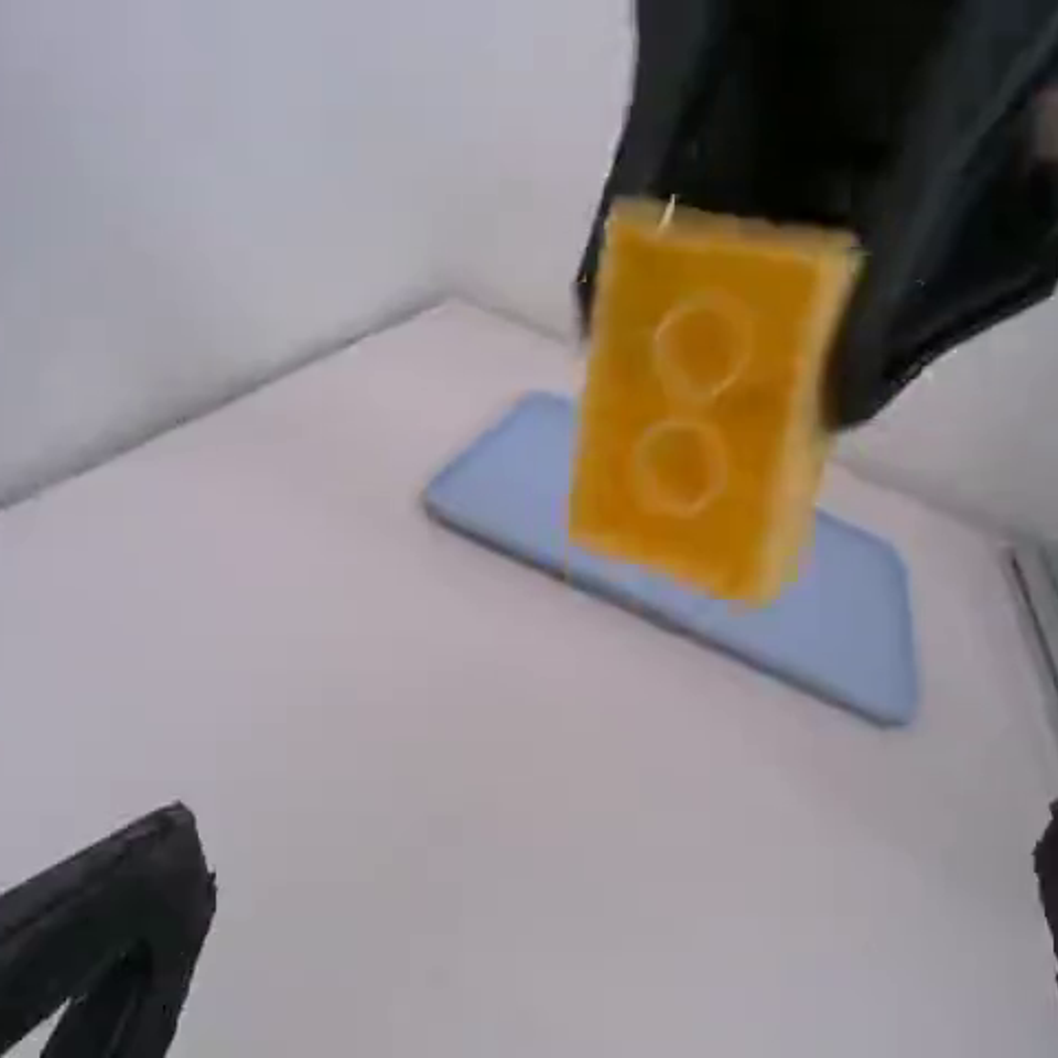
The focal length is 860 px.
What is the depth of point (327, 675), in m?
0.448
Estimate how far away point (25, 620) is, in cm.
40.9
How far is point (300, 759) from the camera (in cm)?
40.0
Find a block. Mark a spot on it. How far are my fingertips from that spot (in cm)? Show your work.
Where the fingertips would meet: pixel (627, 849), depth ≈ 9.5 cm
Block: pixel (662, 289), depth ≈ 10.8 cm
Ahead = object depth − fingertip depth = 10.8 − 9.5 = 1.3 cm
Right of the fingertips ≈ 0.4 cm
Down from the fingertips ≈ -6.5 cm
Straight-line distance = √(ahead² + right² + down²) = √(1.3² + 0.4² + (-6.5)²) = 6.6 cm
